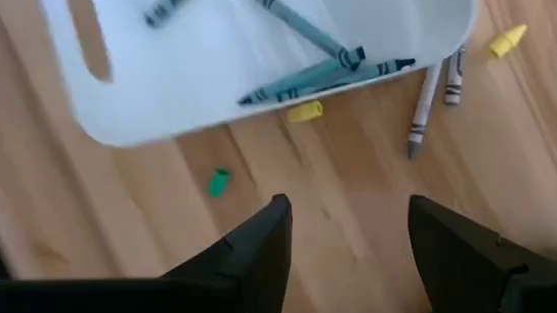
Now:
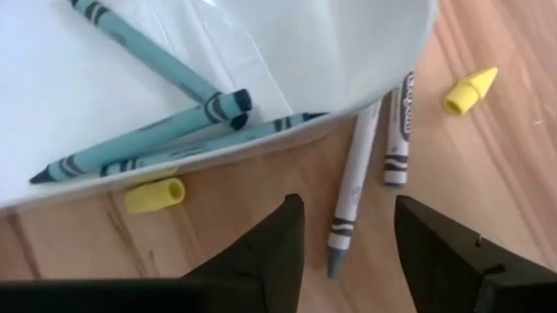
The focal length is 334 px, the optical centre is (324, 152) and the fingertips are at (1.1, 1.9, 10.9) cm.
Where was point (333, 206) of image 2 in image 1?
[412, 116]
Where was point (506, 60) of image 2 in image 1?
[535, 17]
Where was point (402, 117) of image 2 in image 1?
[459, 60]
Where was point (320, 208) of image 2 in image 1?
[404, 118]
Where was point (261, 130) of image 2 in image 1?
[370, 71]
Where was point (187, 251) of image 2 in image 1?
[324, 144]
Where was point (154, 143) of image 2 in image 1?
[307, 80]
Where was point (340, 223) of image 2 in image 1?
[416, 126]
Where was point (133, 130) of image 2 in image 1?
[295, 72]
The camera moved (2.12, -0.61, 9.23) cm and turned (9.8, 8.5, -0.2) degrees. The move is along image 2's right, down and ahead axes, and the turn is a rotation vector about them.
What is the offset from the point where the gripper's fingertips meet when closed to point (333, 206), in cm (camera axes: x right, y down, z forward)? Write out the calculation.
In image 1: (412, 116)
Lens distortion: small
Corrected for the turn = (412, 116) rotated by (-9.8, -8.5, 0.2) degrees = (360, 174)
Parallax in y = 174 - 206 = -32 px
Pixels from centre = 174 - 152 = 22 px
Depth = (focal length * move down - pixels from centre * move ahead) / parallax = (334 * (-0.61) - 22 * 9.23) / (-32) = (-203.74 - 203.06) / (-32) = -406.8 / (-32) = 12.7 cm
Right of the camera = (x - centre x) * depth / focal length = (333 - 324) * 12.7 / 334 = 0.3 cm
Down from the camera = (y - centre y) * depth / focal length = (206 - 152) * 12.7 / 334 = 2.1 cm
From the fingertips = (right, down, depth) - fingertips = (0.3, 2.1, 12.7) - (1.1, 1.9, 10.9) = (-0.8, 0.2, 1.8) cm
Between the fingers? no
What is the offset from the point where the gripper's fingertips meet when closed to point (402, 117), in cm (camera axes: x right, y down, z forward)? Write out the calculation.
In image 1: (459, 60)
Lens distortion: small
Corrected for the turn = (459, 60) rotated by (-9.8, -8.5, 0.2) degrees = (401, 122)
Parallax in y = 122 - 117 = 5 px, too small to triangulate
Depth: about 13.9 cm
Right of the camera = (x - centre x) * depth / focal length = (402 - 324) * 13.9 / 334 = 3.2 cm
Down from the camera = (y - centre y) * depth / focal length = (117 - 152) * 13.9 / 334 = -1.5 cm
From the fingertips = (right, down, depth) - fingertips = (3.2, -1.5, 13.9) - (1.1, 1.9, 10.9) = (2.1, -3.4, 3.0) cm
Between the fingers? no
